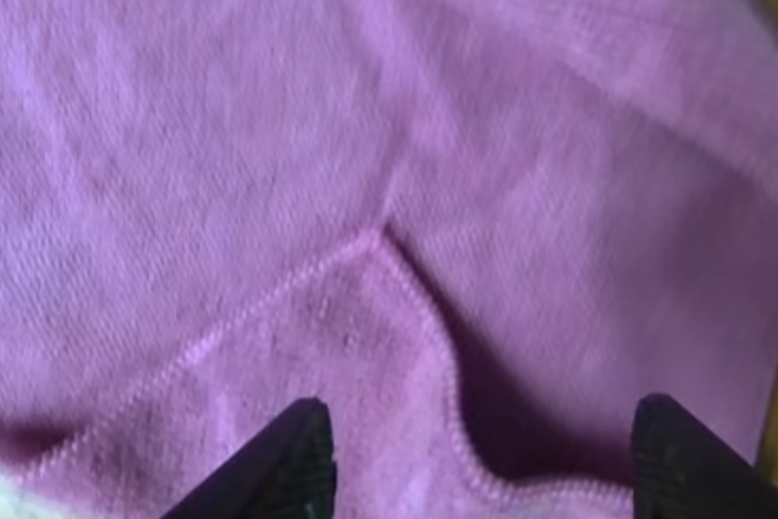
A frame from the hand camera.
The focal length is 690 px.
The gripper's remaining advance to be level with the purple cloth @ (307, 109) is 12 cm.
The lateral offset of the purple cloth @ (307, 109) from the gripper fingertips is 5 cm to the left.
